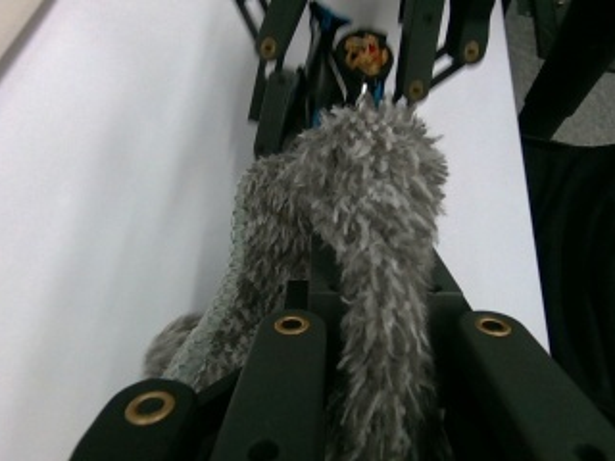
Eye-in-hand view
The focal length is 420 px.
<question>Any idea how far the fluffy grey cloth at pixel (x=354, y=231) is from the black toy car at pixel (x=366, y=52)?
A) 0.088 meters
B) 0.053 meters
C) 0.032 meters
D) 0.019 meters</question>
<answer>A) 0.088 meters</answer>
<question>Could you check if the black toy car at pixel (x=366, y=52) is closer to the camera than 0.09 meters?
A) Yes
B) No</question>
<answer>B) No</answer>
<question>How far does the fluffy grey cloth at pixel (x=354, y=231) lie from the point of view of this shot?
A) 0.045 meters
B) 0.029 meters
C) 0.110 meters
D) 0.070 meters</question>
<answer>D) 0.070 meters</answer>
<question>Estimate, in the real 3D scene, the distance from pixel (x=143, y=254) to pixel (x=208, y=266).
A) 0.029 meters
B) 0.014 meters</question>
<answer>A) 0.029 meters</answer>
